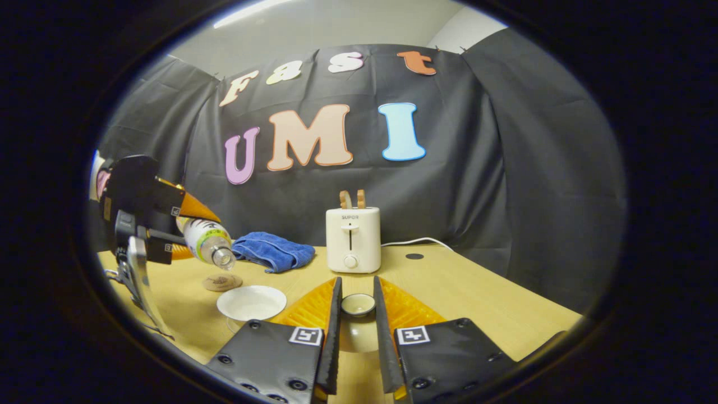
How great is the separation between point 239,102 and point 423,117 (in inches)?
41.42

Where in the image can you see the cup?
[252, 302]

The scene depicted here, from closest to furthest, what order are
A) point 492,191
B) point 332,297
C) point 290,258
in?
point 332,297 < point 290,258 < point 492,191

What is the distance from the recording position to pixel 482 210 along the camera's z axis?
2.057ft

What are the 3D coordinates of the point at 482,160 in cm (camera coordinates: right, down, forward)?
(53.1, -21.6, 60.6)

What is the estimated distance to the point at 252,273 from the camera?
365 millimetres

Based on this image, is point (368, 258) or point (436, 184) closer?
point (368, 258)

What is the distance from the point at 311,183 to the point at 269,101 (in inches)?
22.97

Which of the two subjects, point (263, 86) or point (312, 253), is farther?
point (263, 86)

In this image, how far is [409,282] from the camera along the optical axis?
1.137 ft

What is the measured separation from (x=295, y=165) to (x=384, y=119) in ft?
1.465

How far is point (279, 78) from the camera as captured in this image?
716mm

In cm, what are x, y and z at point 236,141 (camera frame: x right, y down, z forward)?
(-65.5, -39.4, 75.6)

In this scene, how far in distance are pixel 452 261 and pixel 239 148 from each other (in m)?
1.091

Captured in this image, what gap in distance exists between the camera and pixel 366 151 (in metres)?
0.702

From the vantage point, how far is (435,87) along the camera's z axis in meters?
0.638

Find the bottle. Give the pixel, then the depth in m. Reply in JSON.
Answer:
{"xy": [207, 240], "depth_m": 0.176}

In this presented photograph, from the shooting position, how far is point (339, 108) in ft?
2.251

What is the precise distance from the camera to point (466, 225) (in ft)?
2.107

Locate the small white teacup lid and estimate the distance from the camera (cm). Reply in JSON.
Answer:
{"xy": [358, 304], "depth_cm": 11.2}
